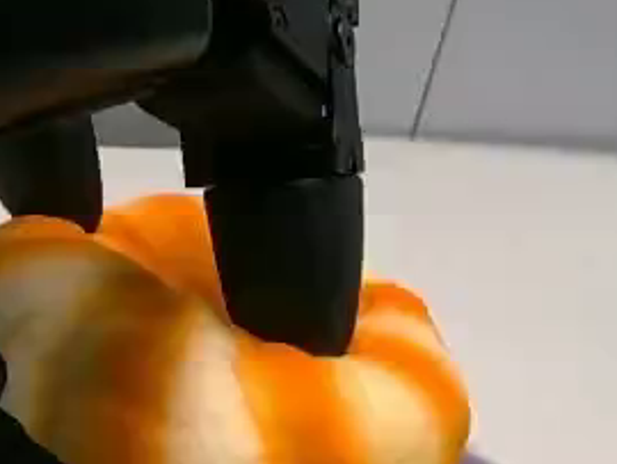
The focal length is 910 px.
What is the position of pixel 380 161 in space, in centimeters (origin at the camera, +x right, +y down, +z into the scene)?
(3.4, -3.4, 44.7)

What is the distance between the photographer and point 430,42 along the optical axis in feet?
1.450

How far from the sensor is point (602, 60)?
0.467 meters

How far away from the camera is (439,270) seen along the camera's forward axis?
37.2 cm

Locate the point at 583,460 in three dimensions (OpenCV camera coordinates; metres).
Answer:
(0.088, 0.074, 0.293)

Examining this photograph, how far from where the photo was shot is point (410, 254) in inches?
14.91

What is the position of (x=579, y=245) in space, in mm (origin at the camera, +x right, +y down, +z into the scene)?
(119, 7, 411)

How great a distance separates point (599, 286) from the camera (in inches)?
15.09

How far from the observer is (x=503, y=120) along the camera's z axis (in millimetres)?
475

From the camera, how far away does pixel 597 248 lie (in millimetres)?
412

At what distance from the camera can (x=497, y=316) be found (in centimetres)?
35.2

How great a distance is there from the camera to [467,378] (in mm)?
317
